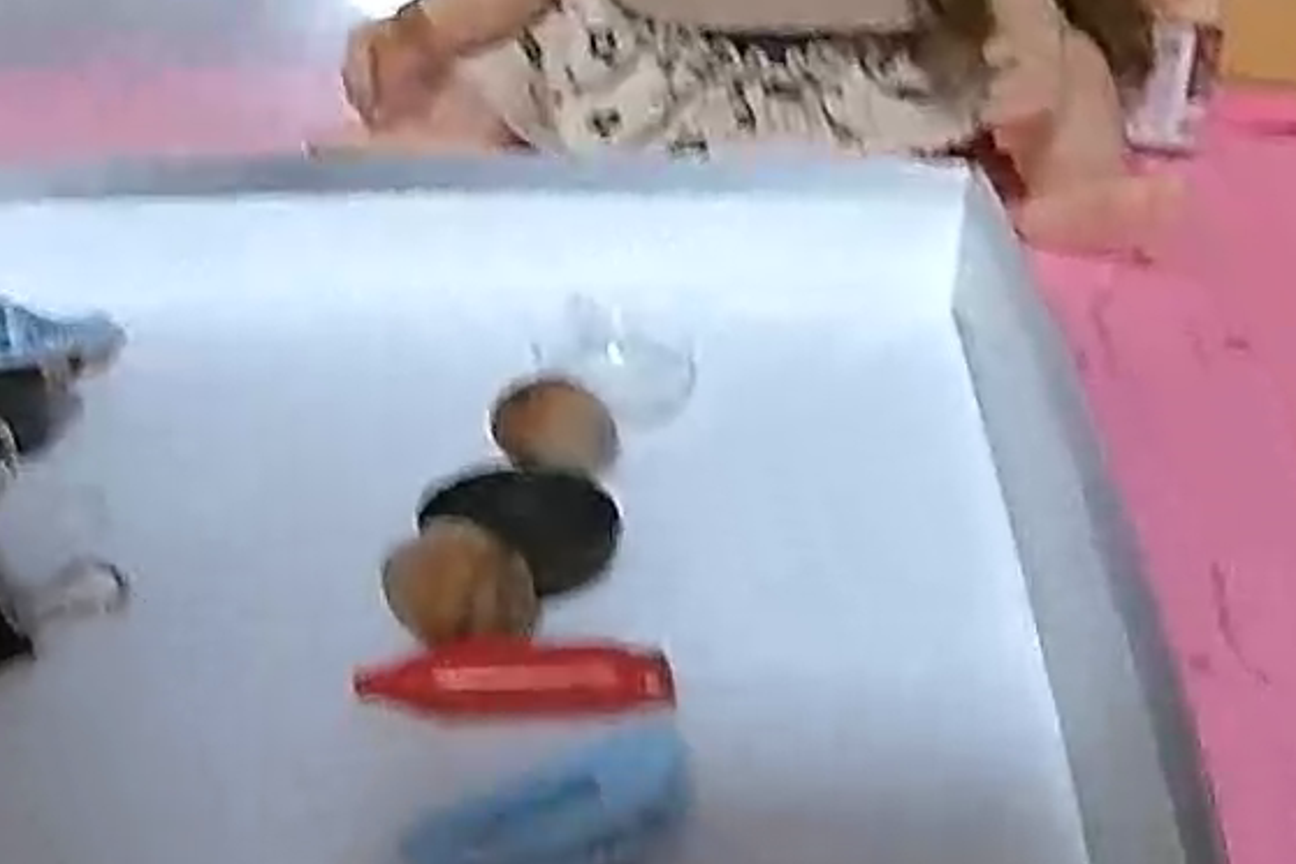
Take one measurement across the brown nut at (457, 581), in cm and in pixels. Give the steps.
Real size ≈ 2.2 cm
Edges: (383, 590), (528, 573)
Size in pixels = √((528 − 383)² + (590 − 573)²) = 146 px
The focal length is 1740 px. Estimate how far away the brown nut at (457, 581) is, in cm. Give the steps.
Depth = focal length × real size ÷ size in pixels = 1740 × 2.2 ÷ 146 = 26.2 cm
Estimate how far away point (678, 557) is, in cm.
28.7
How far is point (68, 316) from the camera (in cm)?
35.0
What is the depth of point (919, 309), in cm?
36.4
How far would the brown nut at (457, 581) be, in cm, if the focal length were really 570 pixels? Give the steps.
Depth = focal length × real size ÷ size in pixels = 570 × 2.2 ÷ 146 = 8.6 cm
